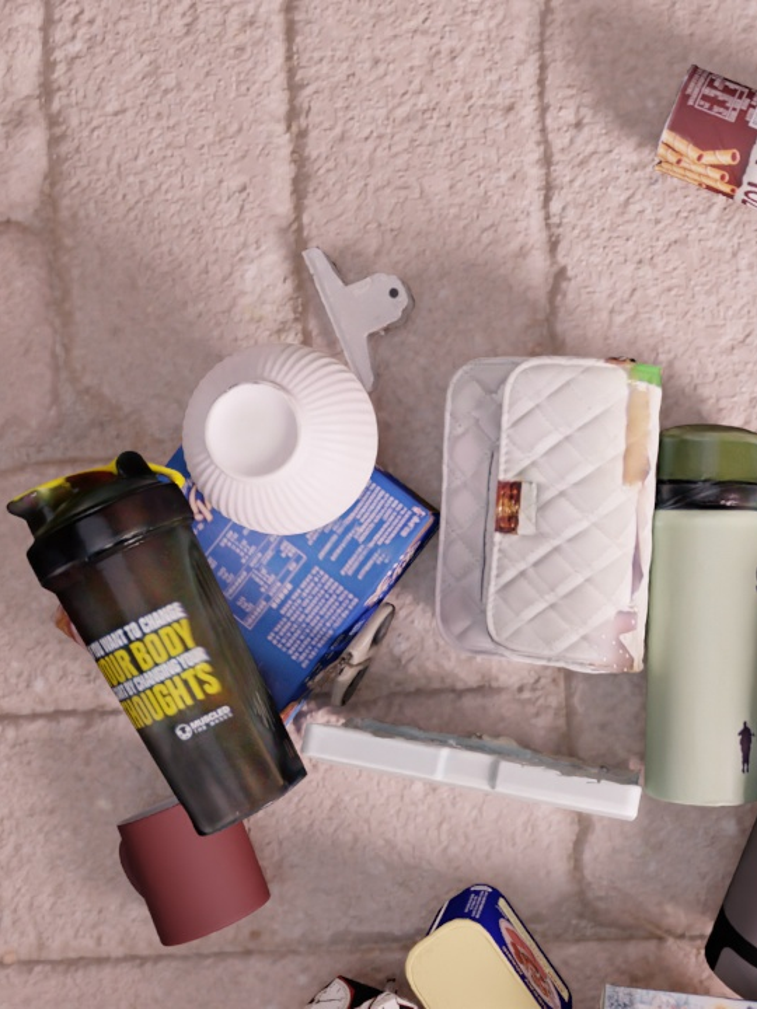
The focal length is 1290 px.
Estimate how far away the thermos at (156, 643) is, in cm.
75.3
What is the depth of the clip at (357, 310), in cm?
83.8
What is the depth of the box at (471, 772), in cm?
78.4
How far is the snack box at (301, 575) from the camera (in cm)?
82.9
